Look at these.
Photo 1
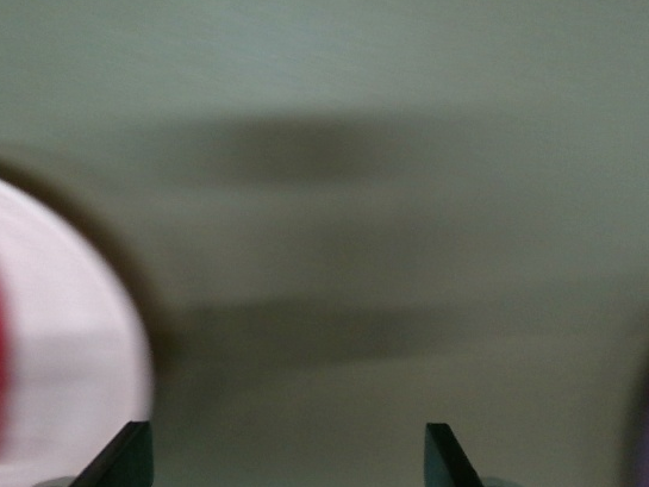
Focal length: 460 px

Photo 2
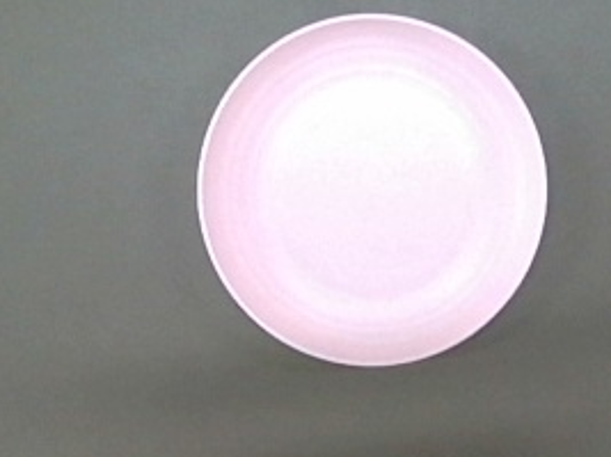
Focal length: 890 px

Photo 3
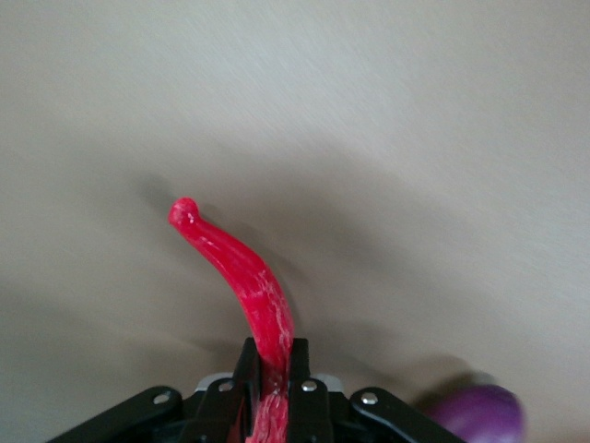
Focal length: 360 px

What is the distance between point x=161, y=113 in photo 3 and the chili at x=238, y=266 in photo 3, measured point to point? 6.8 cm
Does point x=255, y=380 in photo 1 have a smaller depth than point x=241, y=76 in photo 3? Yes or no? no
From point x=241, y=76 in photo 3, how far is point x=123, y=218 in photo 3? 7.7 cm
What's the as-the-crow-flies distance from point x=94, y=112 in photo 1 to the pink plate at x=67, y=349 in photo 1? 11.5 cm
